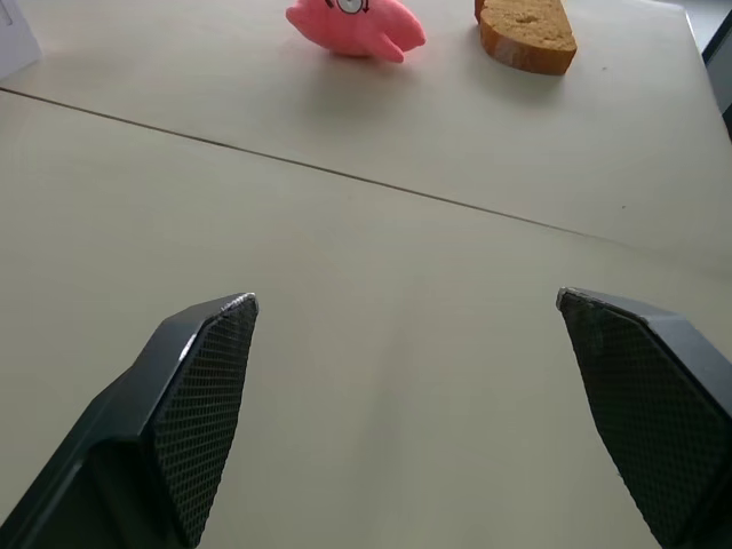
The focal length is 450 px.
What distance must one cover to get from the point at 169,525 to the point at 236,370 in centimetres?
3.0

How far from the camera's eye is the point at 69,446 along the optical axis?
0.181 ft

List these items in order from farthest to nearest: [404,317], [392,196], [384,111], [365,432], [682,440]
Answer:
[384,111] > [392,196] > [404,317] > [365,432] > [682,440]

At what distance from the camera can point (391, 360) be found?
0.657 feet

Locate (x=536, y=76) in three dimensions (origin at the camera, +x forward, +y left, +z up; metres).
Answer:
(0.383, -0.148, 0.168)

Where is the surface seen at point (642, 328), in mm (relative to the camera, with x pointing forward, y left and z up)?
(72, -45, -9)

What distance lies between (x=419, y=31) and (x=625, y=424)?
35.1cm

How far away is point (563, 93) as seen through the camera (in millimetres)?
370

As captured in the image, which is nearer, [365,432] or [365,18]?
[365,432]

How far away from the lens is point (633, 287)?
0.245 m

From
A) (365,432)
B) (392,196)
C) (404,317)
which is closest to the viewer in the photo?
(365,432)

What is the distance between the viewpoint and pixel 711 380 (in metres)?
0.061

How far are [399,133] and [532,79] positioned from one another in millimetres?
151

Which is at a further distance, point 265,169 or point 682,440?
point 265,169

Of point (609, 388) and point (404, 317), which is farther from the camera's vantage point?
point (404, 317)

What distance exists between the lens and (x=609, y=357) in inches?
3.22

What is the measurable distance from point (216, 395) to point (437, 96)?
1.061 ft

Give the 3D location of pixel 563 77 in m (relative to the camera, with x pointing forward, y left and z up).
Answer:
(0.388, -0.173, 0.170)

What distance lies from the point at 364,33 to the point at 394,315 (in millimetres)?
228

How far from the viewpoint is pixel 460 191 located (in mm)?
282

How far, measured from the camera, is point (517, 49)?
14.71 inches

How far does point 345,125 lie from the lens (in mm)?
313

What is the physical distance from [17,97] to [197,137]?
13.4cm
